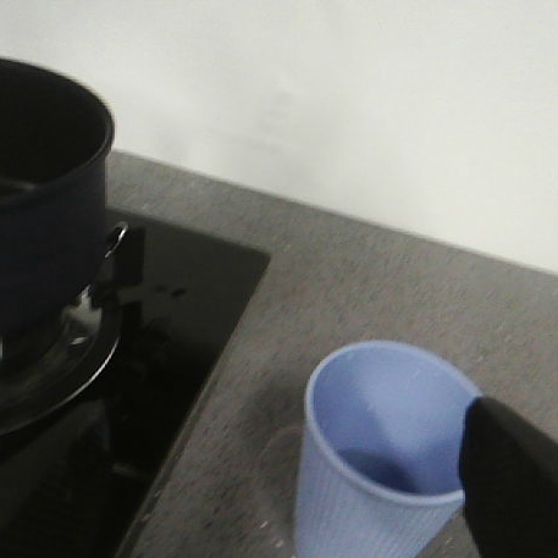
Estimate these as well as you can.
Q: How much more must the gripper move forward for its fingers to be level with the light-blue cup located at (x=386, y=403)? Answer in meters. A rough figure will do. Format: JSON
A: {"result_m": 0.16}
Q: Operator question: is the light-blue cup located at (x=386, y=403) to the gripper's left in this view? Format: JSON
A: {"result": false}
